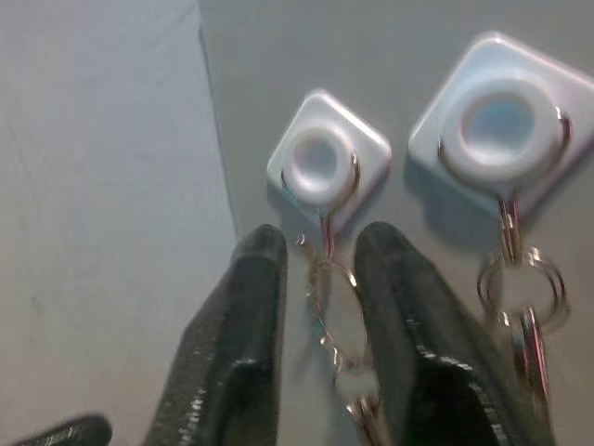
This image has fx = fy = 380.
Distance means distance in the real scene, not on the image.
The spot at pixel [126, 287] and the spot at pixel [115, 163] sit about seven centimetres from each other.
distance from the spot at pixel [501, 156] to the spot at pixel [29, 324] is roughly thirty-four centimetres
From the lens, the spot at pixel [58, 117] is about twenty-two centimetres away.
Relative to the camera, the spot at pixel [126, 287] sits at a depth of twenty-one centimetres.
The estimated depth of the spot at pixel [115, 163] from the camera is twenty centimetres.
